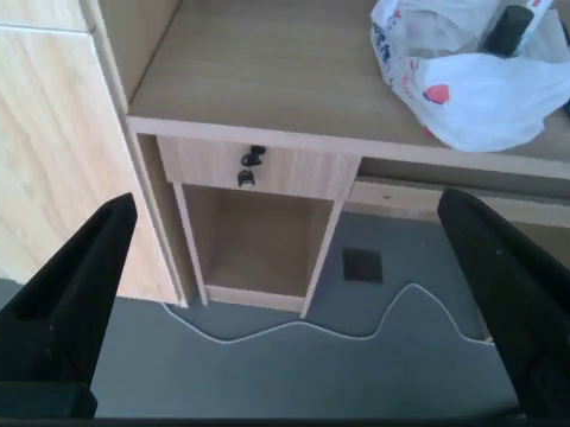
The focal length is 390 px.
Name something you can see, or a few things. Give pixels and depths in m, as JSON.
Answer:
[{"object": "bag", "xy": [475, 83], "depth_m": 0.451}, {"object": "open cubby", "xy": [263, 243], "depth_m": 1.058}]

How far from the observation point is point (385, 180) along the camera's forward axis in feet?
1.98

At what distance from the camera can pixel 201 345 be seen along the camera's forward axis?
1010mm

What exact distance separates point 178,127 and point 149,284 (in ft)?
1.70

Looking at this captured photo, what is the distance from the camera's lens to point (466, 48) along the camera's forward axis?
2.160 ft

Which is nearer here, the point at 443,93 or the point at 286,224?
the point at 443,93

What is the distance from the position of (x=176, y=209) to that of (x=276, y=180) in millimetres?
277

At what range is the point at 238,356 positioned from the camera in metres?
1.00

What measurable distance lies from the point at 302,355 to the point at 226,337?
8.23 inches

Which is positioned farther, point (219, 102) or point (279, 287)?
point (279, 287)

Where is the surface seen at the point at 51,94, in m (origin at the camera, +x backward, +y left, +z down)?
(-0.476, 0.304, -0.156)

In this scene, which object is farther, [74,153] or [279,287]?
[279,287]

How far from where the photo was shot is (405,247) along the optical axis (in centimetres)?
126.0

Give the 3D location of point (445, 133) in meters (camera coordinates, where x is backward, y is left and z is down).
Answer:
(-0.491, -0.194, -0.097)

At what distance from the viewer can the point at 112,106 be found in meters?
0.48

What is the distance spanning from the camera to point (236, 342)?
40.41 inches

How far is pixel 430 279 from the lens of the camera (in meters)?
1.20

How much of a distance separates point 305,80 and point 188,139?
7.60 inches
